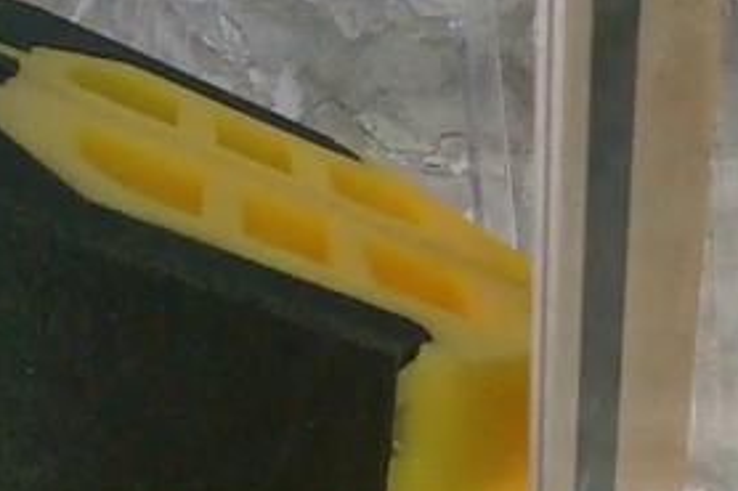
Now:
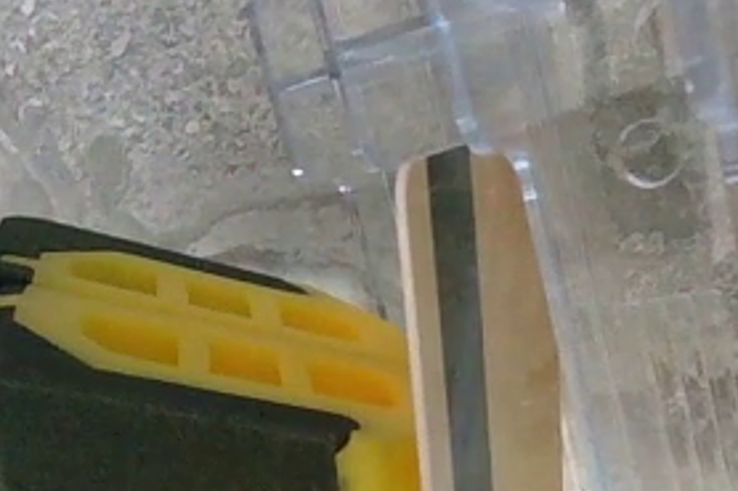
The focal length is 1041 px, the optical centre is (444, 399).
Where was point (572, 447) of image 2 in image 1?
out of view
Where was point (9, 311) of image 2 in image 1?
moved
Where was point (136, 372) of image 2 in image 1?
moved
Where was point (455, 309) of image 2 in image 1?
moved
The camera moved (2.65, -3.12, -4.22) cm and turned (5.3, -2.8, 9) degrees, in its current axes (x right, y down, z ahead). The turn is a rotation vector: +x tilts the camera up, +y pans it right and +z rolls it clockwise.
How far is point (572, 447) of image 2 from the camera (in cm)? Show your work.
Match in image 1: out of view, so can't triangulate
Depth ~ 17.5 cm
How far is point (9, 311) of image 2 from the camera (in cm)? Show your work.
Match in image 1: it moved, so can't triangulate
Depth ~ 10.1 cm
